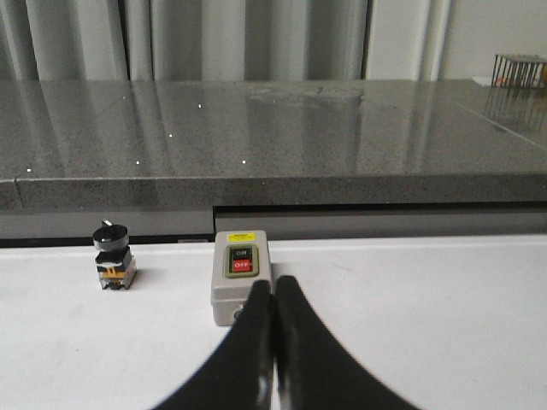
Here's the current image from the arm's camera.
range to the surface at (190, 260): 51 cm.
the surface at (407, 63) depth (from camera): 111 cm.
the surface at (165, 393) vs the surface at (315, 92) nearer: The surface at (165, 393).
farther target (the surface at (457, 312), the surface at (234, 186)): The surface at (234, 186).
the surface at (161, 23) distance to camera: 101 cm.
